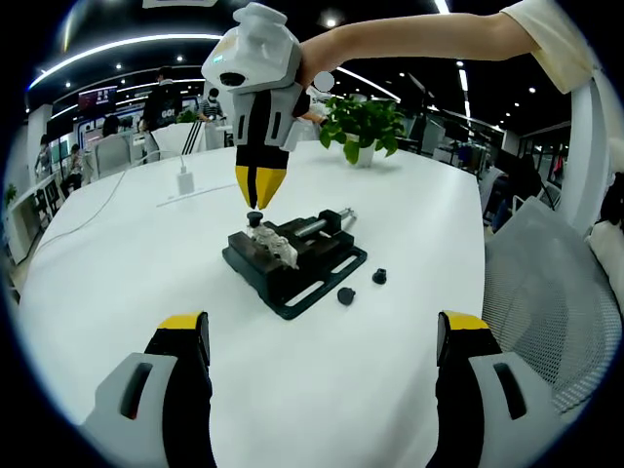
the potted plant at pixel <365, 125> / the spot at pixel <435, 278> distance (centimeters): 62.7
the spot at pixel <457, 115> ↔ the spot at pixel <470, 327> distance (centimeters): 643.4
camera proximity the potted plant at pixel <365, 125> vs the spot at pixel <478, 142>: potted plant at pixel <365, 125>
measured depth of the spot at pixel <215, 315> (centimeters): 17.1
range delta the spot at pixel <202, 101> minus the spot at pixel <470, 327> (centimeters): 321.4
the spot at pixel <457, 115> observed depth (centimeters): 421.1
the spot at pixel <435, 278>/the spot at pixel <373, 224> farther from lens: spot at pixel <373, 224>
